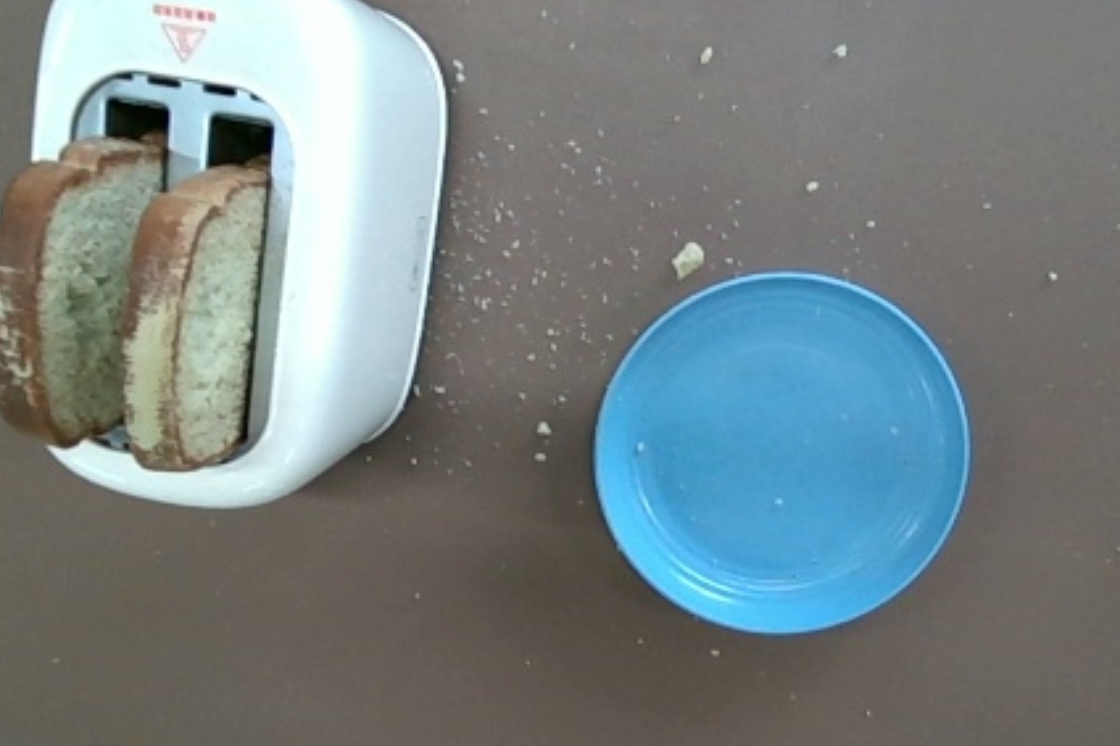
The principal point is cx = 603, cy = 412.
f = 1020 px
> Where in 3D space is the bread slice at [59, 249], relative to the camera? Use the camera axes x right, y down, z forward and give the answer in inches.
(-7.2, -2.2, 13.5)
